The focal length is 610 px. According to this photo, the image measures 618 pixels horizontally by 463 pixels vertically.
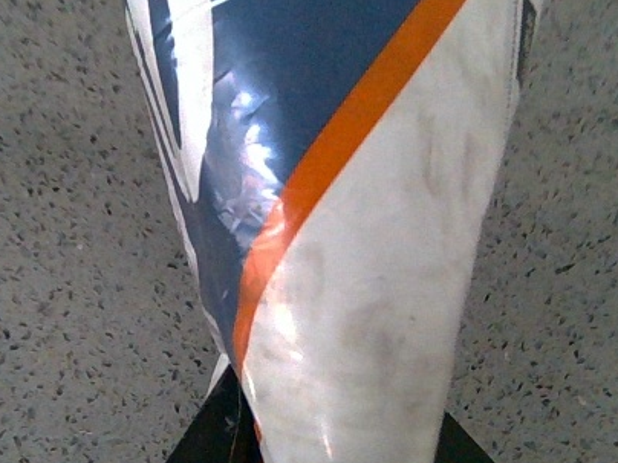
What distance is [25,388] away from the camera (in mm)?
162

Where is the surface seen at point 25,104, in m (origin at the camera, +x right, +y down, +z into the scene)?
(-0.081, -0.036, 0.167)

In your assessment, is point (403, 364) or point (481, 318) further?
point (481, 318)

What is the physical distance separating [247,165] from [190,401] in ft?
0.388

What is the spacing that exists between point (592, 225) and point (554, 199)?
1.3 cm

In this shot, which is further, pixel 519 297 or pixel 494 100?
pixel 519 297

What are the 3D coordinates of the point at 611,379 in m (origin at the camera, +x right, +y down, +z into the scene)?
(0.085, 0.042, 0.180)

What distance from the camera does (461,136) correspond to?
0.217 feet

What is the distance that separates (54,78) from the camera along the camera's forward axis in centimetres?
16.8

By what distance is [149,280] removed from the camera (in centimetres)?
16.7

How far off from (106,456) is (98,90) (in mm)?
103

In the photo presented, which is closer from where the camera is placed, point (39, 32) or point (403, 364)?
point (403, 364)

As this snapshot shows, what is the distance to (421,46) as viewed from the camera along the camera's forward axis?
2.55 inches

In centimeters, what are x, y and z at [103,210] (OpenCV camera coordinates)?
(-5.8, -0.6, 16.7)

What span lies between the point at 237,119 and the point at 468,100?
2.5 centimetres

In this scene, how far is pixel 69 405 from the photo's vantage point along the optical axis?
6.43 inches

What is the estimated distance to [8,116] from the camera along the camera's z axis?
0.544ft

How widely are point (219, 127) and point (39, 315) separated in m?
0.123

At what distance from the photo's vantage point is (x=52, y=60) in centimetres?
16.8

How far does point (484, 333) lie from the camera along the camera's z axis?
17.7 centimetres
